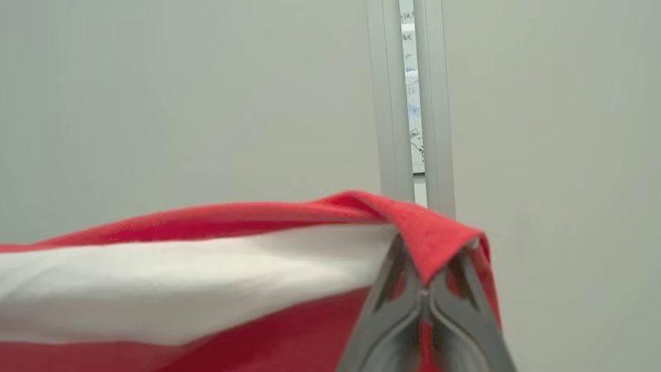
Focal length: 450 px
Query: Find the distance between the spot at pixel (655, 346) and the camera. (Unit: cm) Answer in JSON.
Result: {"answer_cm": 43.7}
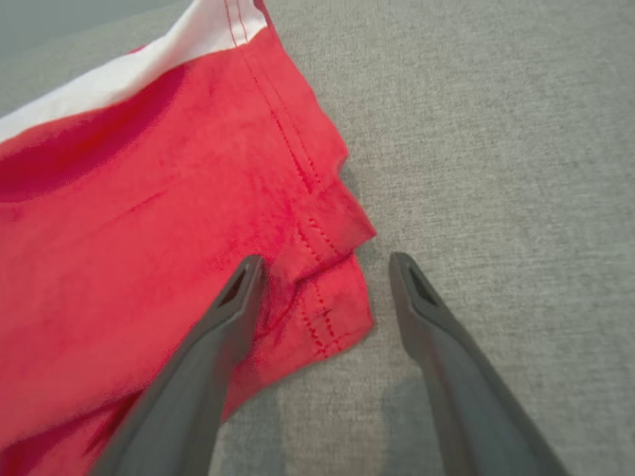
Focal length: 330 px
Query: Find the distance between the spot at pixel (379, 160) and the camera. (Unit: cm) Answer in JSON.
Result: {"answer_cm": 12.2}
